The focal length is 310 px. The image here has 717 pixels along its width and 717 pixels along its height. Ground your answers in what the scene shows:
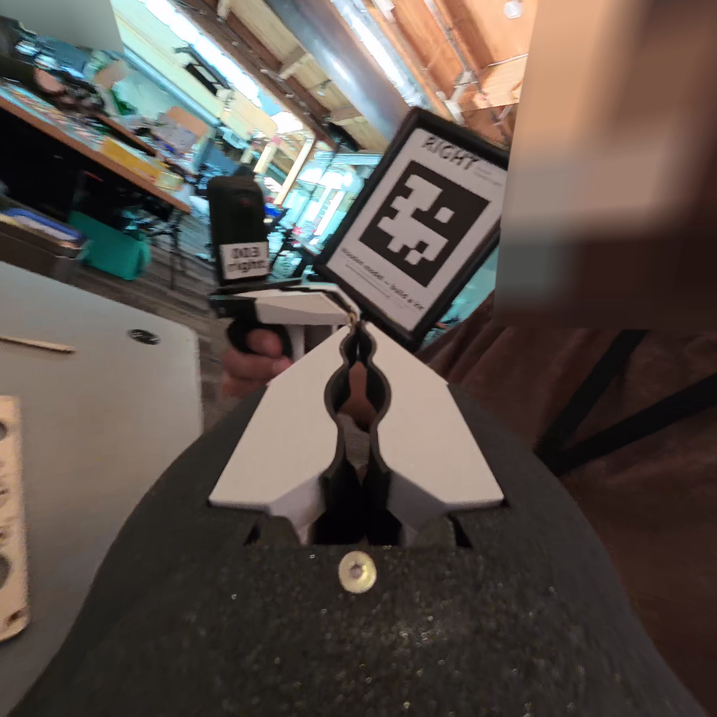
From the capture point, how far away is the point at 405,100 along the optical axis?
11.664ft

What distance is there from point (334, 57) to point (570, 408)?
4436 mm

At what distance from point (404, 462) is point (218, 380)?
170.9cm

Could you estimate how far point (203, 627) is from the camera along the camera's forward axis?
0.144ft

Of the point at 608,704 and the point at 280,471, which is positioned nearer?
the point at 608,704

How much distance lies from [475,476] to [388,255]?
1.554ft

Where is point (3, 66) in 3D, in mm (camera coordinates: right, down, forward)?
(-1377, -1130, 1208)

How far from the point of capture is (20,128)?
1.048m

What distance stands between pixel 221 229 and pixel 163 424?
0.188 m

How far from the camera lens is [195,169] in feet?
7.246

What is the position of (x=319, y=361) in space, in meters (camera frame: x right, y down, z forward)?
(-0.014, 0.001, 0.107)

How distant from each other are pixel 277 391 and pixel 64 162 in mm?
1644

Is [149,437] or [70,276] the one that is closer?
[149,437]

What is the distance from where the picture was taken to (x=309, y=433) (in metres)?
0.080

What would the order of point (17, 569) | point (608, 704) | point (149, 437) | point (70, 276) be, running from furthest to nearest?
point (70, 276) → point (149, 437) → point (17, 569) → point (608, 704)

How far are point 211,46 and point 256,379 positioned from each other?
7.253 meters

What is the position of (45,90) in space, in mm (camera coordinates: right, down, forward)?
(-1345, -1149, 1338)

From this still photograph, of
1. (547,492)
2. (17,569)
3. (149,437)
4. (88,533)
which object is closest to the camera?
(547,492)

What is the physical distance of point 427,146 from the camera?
0.478 m

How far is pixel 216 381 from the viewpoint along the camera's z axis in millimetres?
1601

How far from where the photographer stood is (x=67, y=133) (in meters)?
1.047

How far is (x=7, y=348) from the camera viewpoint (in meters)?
0.268
